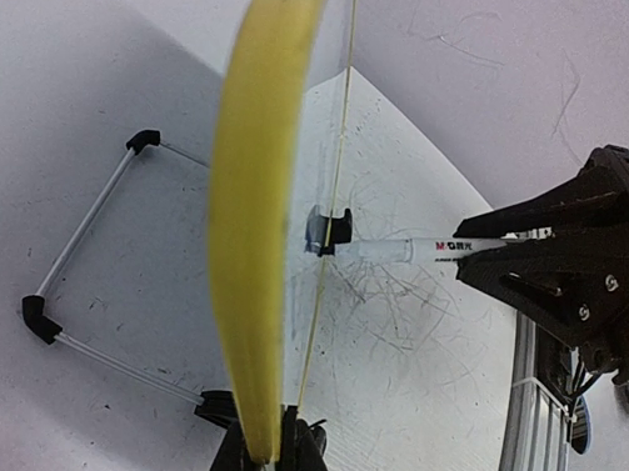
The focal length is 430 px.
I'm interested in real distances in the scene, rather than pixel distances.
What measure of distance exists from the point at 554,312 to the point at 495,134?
463 mm

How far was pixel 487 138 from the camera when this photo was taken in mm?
571

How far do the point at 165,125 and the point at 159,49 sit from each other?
98 millimetres

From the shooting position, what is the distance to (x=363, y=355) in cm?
29.3

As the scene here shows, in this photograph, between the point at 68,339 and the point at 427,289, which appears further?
the point at 427,289

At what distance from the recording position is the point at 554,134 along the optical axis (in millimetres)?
527

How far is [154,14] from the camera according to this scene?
1.193ft

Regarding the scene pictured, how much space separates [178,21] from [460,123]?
40.4cm

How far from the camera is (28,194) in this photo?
0.203 meters

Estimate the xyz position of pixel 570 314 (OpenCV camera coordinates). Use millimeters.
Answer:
(113, 35, 163)

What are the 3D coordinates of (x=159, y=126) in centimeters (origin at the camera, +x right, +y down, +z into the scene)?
(-11.3, -8.0, 29.1)

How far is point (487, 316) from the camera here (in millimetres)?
423

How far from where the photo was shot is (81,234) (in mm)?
214

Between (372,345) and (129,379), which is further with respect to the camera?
(372,345)

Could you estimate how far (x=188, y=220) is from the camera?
0.264 meters

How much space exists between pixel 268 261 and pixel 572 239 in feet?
0.458

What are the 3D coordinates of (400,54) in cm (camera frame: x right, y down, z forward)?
(12.5, -25.2, 55.4)

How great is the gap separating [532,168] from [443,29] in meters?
0.235

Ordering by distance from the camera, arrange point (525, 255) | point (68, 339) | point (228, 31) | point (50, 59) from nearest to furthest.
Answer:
point (525, 255) → point (68, 339) → point (50, 59) → point (228, 31)

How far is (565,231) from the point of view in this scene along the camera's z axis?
0.162 metres

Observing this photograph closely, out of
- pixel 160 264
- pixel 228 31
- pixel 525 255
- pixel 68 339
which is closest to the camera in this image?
pixel 525 255

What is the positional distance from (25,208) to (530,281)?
25.8 cm

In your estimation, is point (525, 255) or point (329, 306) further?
point (329, 306)
